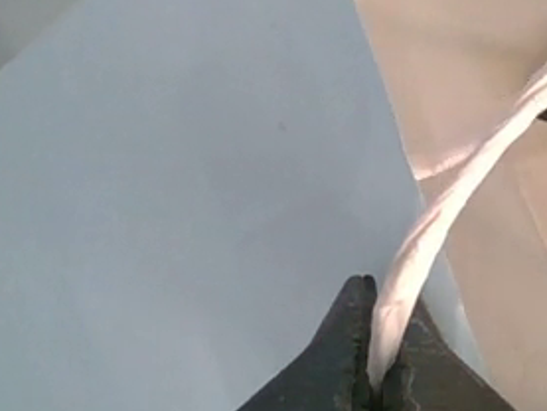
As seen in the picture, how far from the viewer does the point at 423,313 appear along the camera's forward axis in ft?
0.406

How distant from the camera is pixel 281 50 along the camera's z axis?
17.2 cm

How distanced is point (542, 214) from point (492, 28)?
0.194 ft

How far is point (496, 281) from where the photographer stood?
0.249m

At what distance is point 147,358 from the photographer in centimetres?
21.5

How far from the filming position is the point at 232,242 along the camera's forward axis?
7.36 inches

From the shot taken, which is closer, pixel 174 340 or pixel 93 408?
pixel 174 340

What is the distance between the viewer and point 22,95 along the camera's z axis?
0.785 feet

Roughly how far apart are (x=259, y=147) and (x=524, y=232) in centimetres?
10.7

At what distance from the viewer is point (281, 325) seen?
177mm

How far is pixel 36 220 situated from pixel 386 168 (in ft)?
0.393

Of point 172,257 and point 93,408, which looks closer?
point 172,257

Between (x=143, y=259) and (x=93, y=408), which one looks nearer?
(x=143, y=259)

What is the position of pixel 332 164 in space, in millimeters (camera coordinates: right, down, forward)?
(12, -8, 166)

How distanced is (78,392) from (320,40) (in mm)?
128

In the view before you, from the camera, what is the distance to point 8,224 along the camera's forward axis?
0.255 meters

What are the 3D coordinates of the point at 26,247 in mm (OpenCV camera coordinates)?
(-68, 12, 250)

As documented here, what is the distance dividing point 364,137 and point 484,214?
4.01 inches

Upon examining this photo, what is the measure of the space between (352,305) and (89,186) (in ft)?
0.374

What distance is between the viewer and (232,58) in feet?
0.596

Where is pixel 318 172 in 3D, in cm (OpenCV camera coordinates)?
(1.0, -0.6, 16.9)
